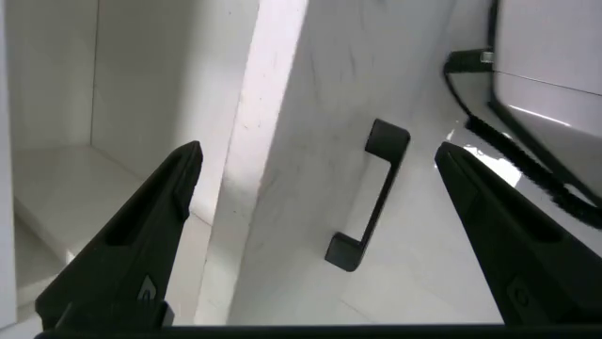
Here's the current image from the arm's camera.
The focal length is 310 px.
1. Estimate the camera's range to point (446, 156). Reply in plain English.
12.3 cm, roughly.
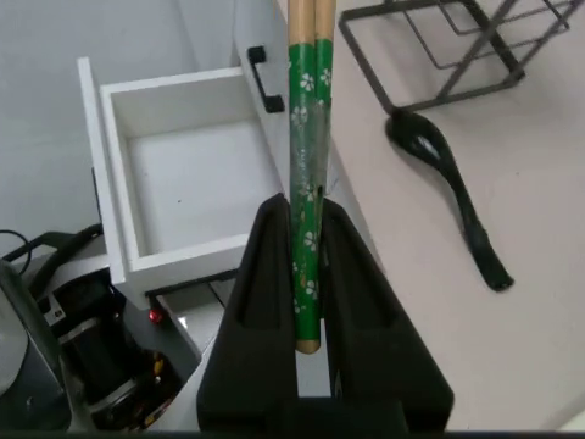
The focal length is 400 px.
2. Estimate the camera's range to point (101, 117). Reply in plain English.
60.0 cm, roughly.
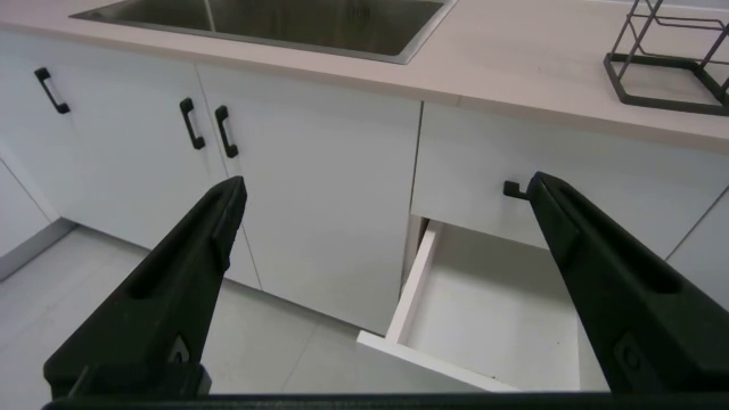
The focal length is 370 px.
3. Estimate the camera's range to point (465, 55). Reply in plain English.
58.3 cm, roughly.
